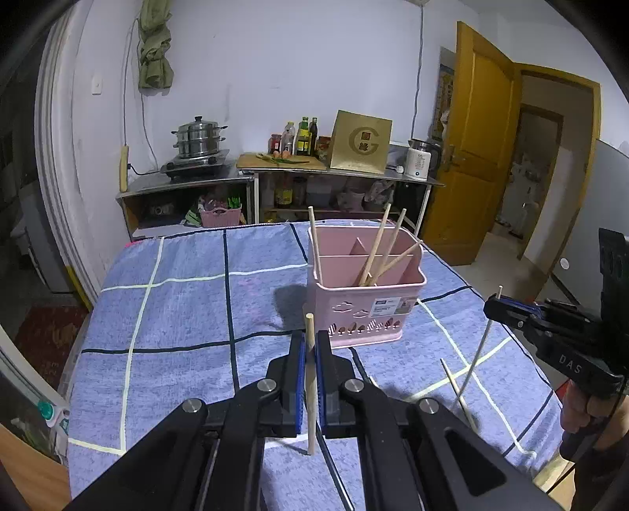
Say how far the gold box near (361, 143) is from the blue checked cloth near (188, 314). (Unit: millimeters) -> 1107 millimeters
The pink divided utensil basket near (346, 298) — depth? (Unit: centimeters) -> 27.8 centimeters
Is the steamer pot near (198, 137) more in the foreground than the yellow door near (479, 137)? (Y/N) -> Y
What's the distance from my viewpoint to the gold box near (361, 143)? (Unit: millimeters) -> 1061 millimeters
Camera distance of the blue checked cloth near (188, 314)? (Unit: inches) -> 13.6 inches
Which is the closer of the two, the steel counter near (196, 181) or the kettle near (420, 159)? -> the steel counter
